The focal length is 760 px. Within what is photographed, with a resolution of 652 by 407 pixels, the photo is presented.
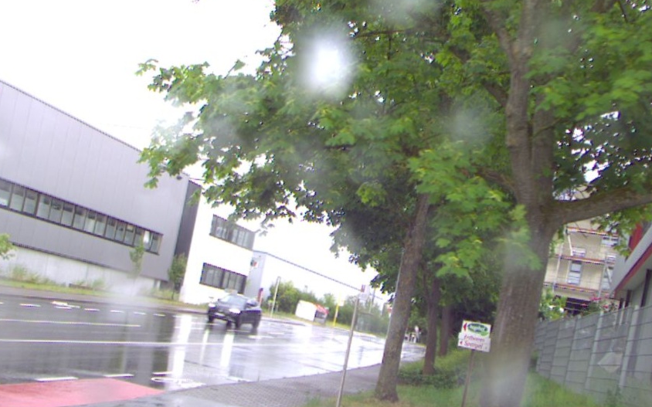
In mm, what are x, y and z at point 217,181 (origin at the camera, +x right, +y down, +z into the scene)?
(-1133, -208, 7976)

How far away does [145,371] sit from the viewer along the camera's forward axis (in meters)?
15.0

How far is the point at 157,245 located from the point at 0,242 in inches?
749

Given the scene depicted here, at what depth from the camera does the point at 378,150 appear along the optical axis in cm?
564

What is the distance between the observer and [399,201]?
15.9 m

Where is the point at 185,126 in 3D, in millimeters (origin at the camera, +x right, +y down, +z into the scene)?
(-1303, -672, 7194)

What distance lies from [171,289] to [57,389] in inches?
1756

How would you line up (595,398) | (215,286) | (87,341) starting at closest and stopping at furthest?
(595,398) → (87,341) → (215,286)

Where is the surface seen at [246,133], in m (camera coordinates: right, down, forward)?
(-0.63, -0.51, 6.14)

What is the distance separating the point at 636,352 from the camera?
386 inches

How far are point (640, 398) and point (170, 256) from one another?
152 ft

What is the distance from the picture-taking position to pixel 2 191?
4069 cm

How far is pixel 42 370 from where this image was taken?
1240 centimetres

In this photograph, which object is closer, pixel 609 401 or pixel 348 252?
pixel 609 401

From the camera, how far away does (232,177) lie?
833cm

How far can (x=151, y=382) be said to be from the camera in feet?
44.3

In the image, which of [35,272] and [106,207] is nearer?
[35,272]

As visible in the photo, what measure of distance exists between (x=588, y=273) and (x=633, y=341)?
4705cm

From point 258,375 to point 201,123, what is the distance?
14.1 m

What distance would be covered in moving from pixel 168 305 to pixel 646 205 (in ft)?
131

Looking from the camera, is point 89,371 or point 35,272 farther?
point 35,272

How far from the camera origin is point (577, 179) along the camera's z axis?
6612 millimetres

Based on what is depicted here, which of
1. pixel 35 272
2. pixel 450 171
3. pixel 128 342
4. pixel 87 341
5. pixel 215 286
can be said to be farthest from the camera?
pixel 215 286
